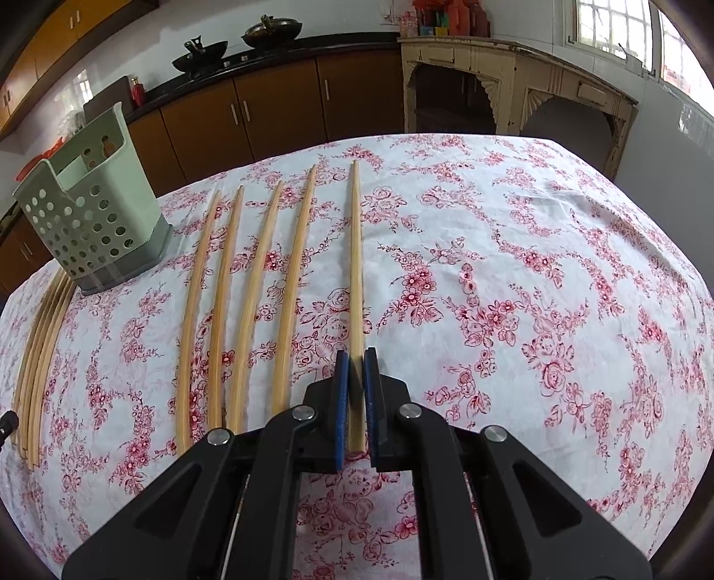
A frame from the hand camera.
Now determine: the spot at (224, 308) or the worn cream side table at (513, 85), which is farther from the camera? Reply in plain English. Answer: Of the spot at (224, 308) and the worn cream side table at (513, 85), the more distant from the viewpoint is the worn cream side table at (513, 85).
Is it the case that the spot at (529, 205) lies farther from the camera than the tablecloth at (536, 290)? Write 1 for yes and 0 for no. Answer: 1
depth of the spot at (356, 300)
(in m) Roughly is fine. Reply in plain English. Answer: Relative to the camera, the spot at (356, 300) sits at a depth of 0.15 m.
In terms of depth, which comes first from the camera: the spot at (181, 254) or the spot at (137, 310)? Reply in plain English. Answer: Looking at the spot at (181, 254) and the spot at (137, 310), the camera sits closer to the spot at (137, 310).
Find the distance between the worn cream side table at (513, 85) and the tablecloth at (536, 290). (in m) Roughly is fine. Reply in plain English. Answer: The straight-line distance between the worn cream side table at (513, 85) and the tablecloth at (536, 290) is 0.65 m.
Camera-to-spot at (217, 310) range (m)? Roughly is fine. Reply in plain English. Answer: The z-distance from the camera to the spot at (217, 310) is 0.15 m.
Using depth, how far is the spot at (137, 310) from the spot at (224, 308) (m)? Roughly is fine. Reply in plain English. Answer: In the real scene, the spot at (137, 310) and the spot at (224, 308) are separated by 0.09 m, point to point.
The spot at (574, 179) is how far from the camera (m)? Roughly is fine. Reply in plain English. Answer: The camera is separated from the spot at (574, 179) by 0.26 m.
